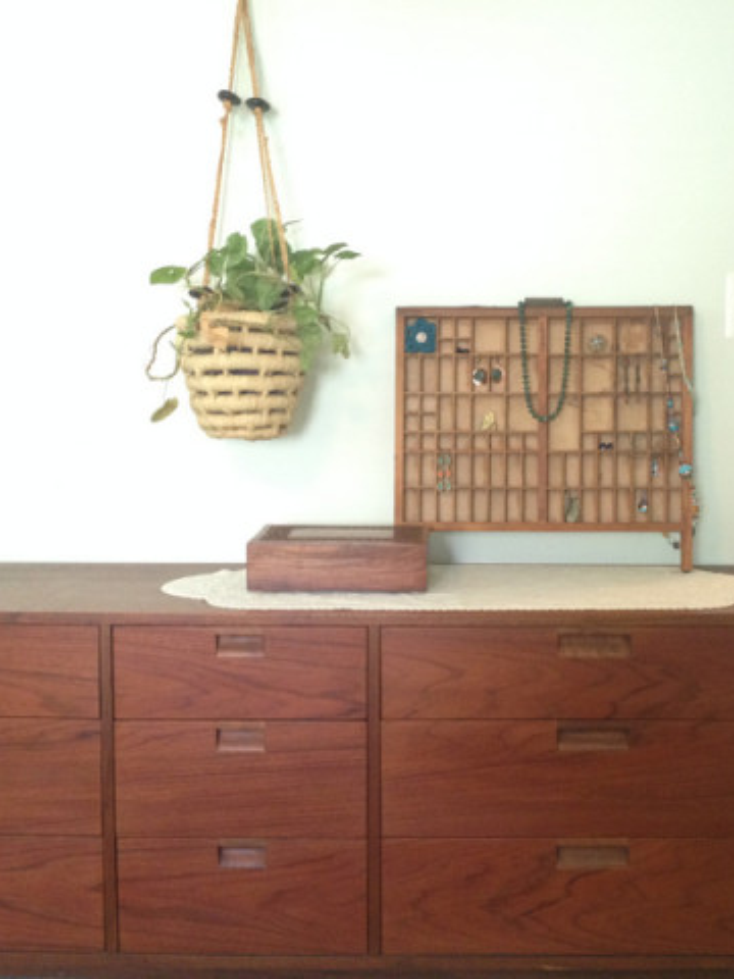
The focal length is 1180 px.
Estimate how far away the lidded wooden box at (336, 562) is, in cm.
202.3
